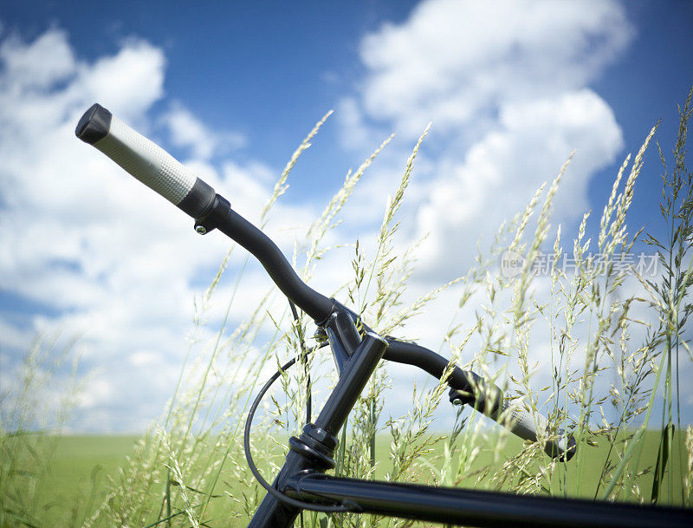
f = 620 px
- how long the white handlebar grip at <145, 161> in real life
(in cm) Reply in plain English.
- The object referred to as the white handlebar grip at <145, 161> is roughly 13.6 cm long.
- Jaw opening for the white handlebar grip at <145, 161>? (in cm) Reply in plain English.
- A grasp on the white handlebar grip at <145, 161> requires a jaw opening of about 3.3 cm.
